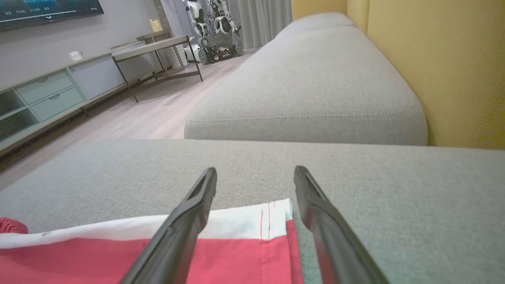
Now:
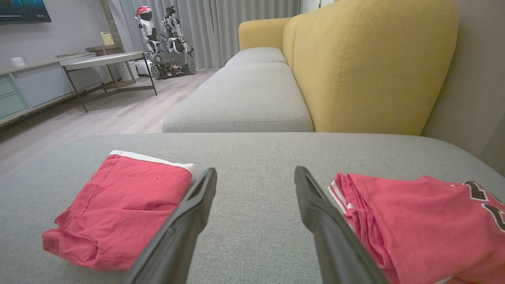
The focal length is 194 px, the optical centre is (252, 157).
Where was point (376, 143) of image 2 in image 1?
out of view
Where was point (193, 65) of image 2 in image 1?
[241, 45]
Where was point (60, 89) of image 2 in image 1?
[113, 80]
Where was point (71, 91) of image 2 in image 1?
[123, 82]
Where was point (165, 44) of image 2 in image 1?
[212, 26]
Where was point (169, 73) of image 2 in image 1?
[216, 57]
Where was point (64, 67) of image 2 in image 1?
[113, 57]
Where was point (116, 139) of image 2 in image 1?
[107, 151]
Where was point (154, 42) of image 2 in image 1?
[202, 25]
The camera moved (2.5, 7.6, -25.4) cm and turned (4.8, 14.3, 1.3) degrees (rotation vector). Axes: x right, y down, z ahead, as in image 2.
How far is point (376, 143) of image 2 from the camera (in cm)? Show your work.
Match in image 1: out of view, so can't triangulate
Depth by eye ≈ 42.3 cm
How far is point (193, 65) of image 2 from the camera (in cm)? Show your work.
Match in image 1: (241, 45)
Lens distortion: small
Without the rotation = (241, 45) rotated by (-4.8, -14.3, -1.3) degrees = (190, 62)
Disparity in x = 190 − 193 = -3 px, too small to triangulate
Depth by eye ≈ 326.6 cm
